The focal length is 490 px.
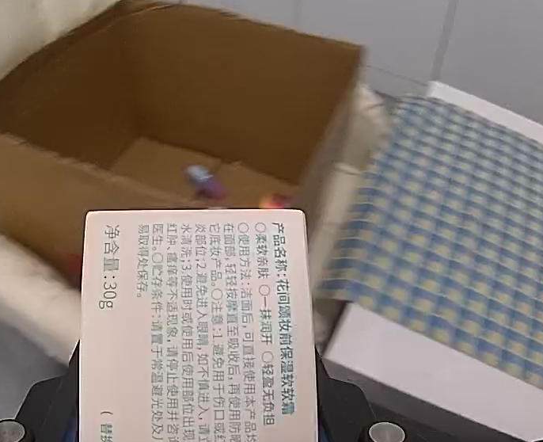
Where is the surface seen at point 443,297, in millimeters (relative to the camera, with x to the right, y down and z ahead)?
(188, 81, 501)

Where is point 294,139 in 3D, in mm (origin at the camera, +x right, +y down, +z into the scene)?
(29, -99, 595)

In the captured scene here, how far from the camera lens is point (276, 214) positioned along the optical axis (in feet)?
0.307

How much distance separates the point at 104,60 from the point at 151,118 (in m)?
0.125

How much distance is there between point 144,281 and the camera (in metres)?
0.085

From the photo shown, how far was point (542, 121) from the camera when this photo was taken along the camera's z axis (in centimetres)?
136.1

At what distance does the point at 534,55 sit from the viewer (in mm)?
1231

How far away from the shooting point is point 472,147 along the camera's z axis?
67.6 centimetres

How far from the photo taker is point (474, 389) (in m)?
0.433

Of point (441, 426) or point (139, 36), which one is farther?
point (139, 36)

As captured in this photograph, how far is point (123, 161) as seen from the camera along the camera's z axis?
647 mm

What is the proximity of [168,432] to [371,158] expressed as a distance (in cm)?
62.1

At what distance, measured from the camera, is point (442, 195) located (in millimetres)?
603

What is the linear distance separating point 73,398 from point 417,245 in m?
0.508

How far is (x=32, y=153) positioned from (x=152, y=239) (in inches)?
11.83

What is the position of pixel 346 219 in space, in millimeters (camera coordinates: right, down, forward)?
(90, -2, 581)

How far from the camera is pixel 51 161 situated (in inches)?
13.09

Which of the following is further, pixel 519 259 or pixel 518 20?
pixel 518 20

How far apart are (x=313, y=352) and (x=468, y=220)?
1.809ft

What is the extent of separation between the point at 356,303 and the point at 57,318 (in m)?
0.289

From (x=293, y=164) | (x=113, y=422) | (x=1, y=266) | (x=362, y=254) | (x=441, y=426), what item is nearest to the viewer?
(x=113, y=422)

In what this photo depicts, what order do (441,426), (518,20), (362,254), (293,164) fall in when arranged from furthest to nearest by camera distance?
(518,20) > (293,164) > (362,254) > (441,426)
